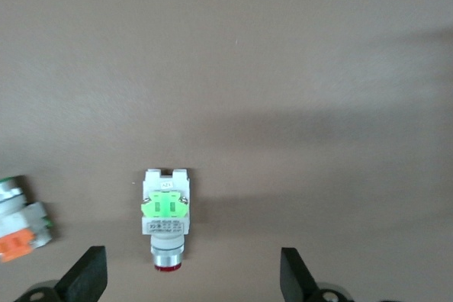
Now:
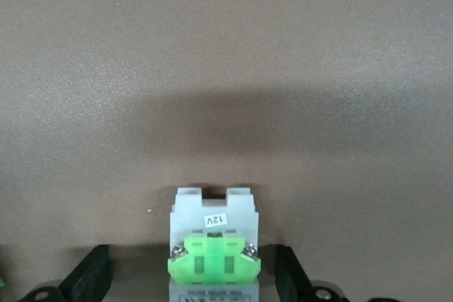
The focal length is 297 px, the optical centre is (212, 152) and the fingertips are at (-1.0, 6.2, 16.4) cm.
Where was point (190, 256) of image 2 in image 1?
[152, 202]
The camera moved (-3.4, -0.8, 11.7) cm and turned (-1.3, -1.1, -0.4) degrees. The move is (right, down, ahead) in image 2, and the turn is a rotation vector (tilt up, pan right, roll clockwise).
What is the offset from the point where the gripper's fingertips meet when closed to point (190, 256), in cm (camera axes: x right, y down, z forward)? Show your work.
In image 1: (152, 202)
Lens distortion: small
Without the rotation = (152, 202) rotated by (1.3, 1.1, 0.4) degrees = (158, 195)
Shift in y = 195 − 256 = -61 px
Pixels from centre = 195 − 152 = 43 px
Depth = (focal length × move down − pixels from centre × move ahead) / shift = (297 × (-0.8) − 43 × 11.7) / (-61) = (-237.6 − 503.1) / (-61) = -740.7 / (-61) = 12.1 cm
Right of the camera = (x − centre x) × depth / focal length = (190 − 212) × 12.1 / 297 = -0.9 cm
Down from the camera = (y − centre y) × depth / focal length = (256 − 152) × 12.1 / 297 = 4.2 cm
Offset = (right, down, depth) − fingertips = (-0.9, 4.2, 12.1) − (-1.0, 6.2, 16.4) = (0.1, -2.0, -4.3) cm
Is that point where the fingertips would close? no
